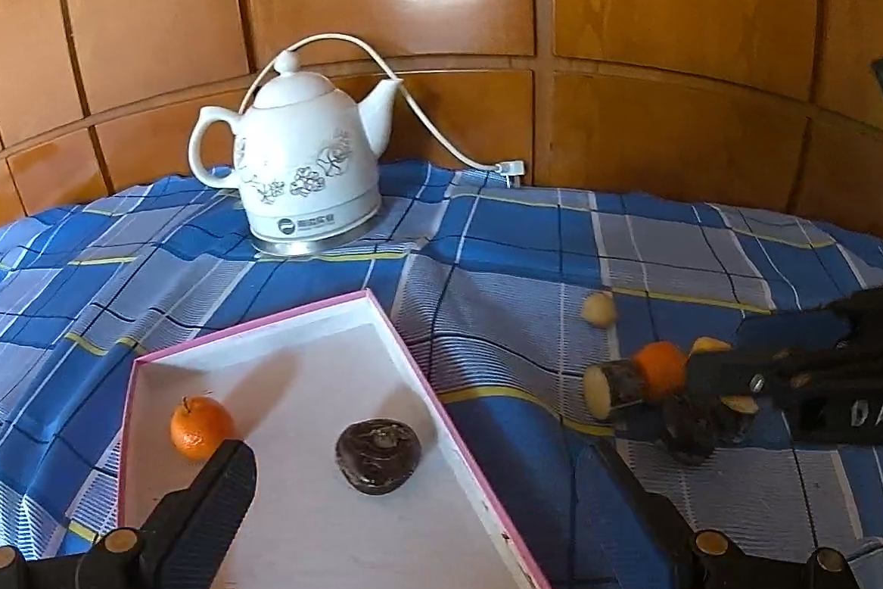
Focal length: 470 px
Estimate how far from the lens the dark brown wrinkled round fruit is. I need it in mm.

230

Grasp planning: width of the dark brown wrinkled round fruit (mm)?

44

What depth would a depth sensor at the camera report for the stem (mm)?

248

